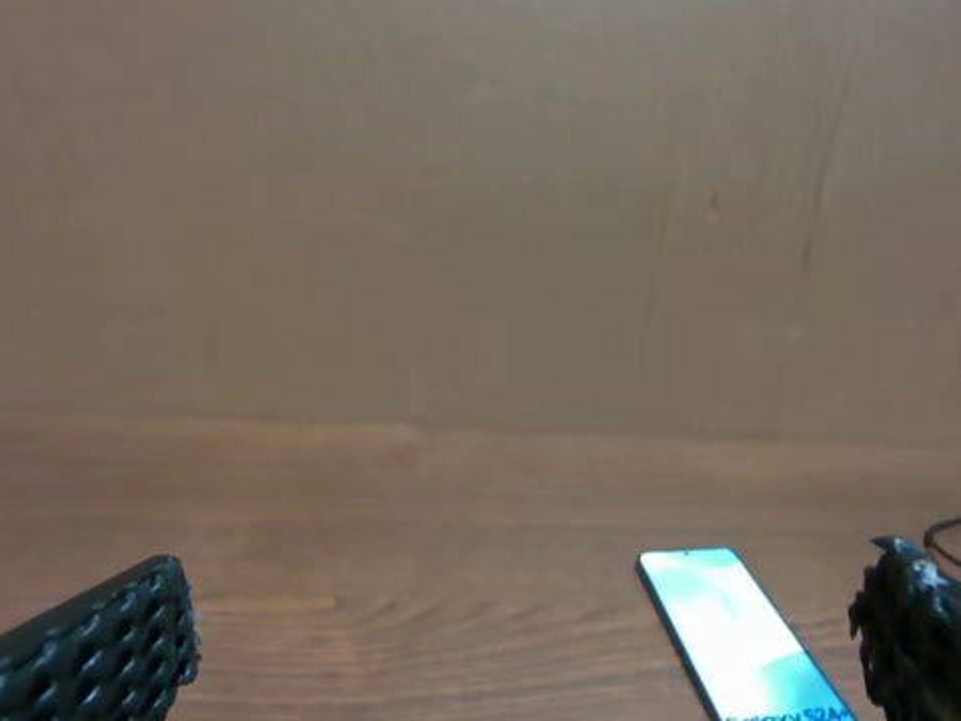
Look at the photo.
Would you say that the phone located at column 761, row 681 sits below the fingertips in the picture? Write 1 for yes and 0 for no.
1.
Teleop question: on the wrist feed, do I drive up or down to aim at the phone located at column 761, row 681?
Down, toward the phone located at column 761, row 681.
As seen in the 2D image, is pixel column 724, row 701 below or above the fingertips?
In the 2D image, pixel column 724, row 701 is below the fingertips.
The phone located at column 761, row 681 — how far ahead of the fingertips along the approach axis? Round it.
Looks like 0.18 m.
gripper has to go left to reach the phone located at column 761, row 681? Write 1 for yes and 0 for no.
0
